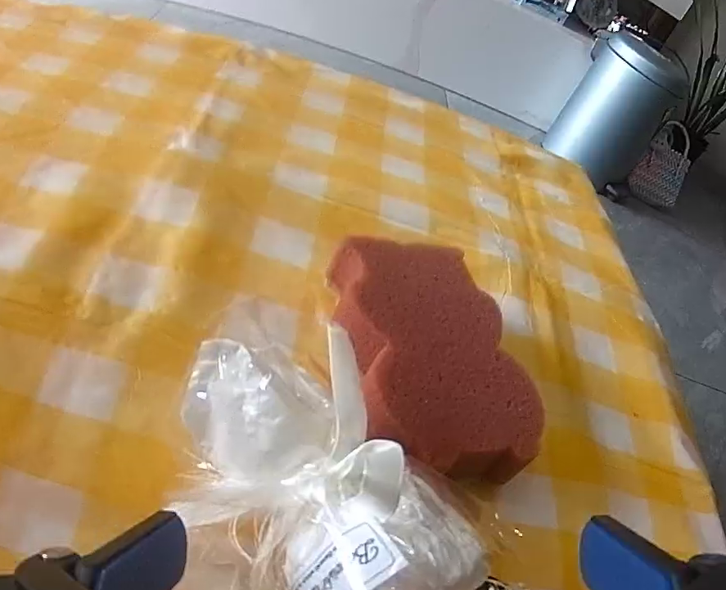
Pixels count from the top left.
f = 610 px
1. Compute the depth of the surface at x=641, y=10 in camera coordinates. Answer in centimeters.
Close to 159.6 centimeters.
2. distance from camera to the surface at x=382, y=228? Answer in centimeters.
Around 33.3 centimeters.
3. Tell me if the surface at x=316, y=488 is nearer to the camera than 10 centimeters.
no
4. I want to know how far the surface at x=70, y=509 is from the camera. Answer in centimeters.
It's roughly 17.3 centimeters from the lens.
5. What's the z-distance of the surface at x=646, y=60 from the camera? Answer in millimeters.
The depth is 1297 millimeters.
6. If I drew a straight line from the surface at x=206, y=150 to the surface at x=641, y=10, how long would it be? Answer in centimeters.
Around 176.6 centimeters, point to point.
